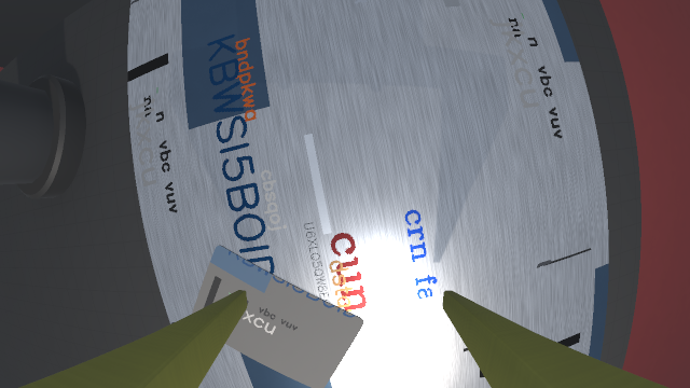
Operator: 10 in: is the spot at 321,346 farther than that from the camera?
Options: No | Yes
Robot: No
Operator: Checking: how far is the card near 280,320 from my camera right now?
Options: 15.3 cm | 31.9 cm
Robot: 15.3 cm
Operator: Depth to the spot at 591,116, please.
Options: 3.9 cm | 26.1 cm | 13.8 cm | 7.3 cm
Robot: 13.8 cm
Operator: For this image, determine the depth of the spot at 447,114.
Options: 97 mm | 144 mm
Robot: 144 mm
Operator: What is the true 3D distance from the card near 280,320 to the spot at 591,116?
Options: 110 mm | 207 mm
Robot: 207 mm
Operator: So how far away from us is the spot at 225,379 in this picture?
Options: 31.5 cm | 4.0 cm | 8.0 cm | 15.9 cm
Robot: 15.9 cm
